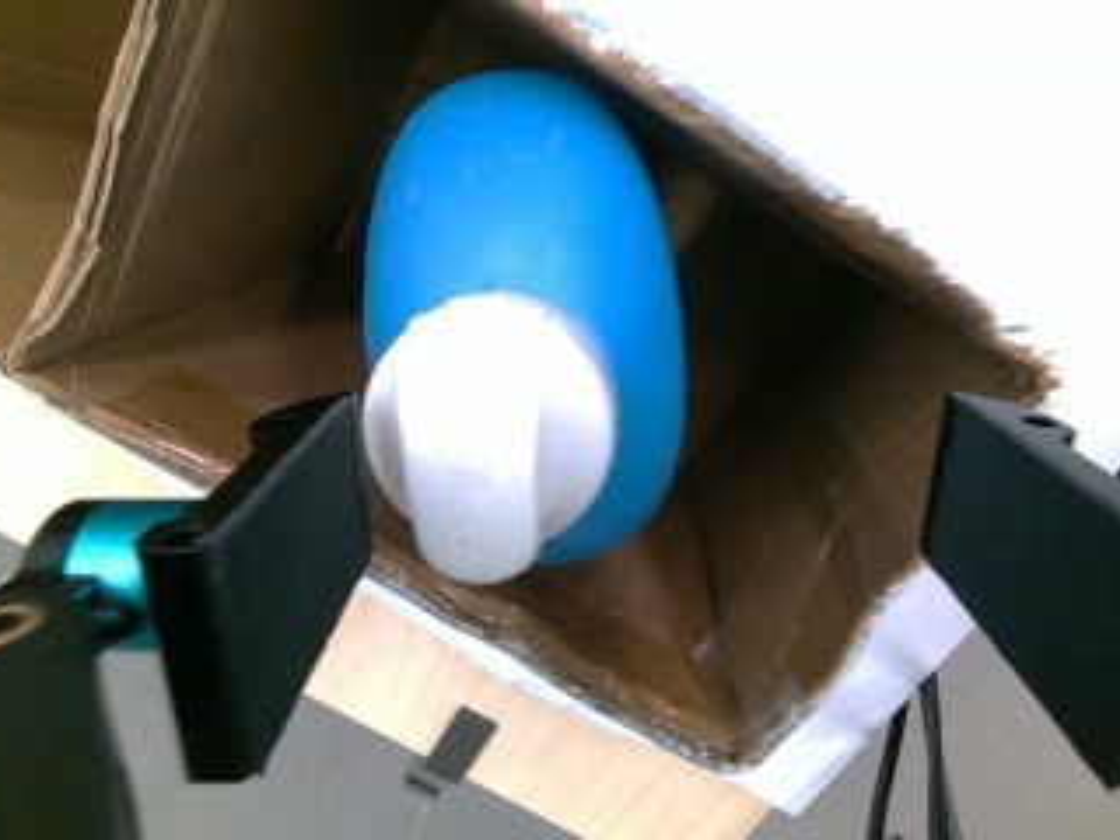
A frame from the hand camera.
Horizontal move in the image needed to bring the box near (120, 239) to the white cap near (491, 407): right.
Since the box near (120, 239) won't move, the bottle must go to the left in the image to meet it.
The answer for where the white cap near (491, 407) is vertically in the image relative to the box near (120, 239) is down.
